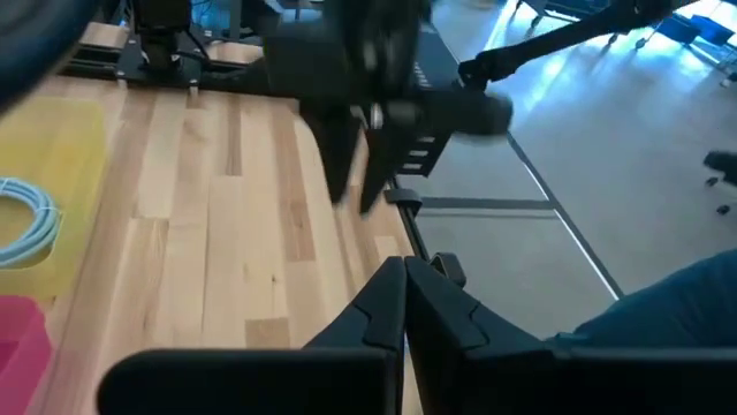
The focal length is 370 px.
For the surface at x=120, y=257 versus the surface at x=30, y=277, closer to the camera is the surface at x=30, y=277.
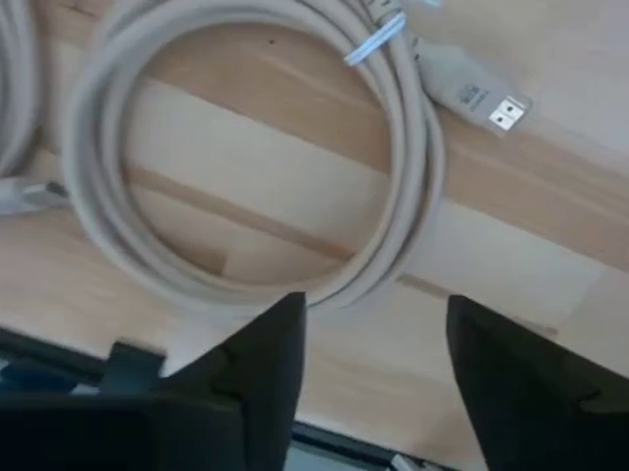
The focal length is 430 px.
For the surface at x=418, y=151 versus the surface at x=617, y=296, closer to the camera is the surface at x=418, y=151.
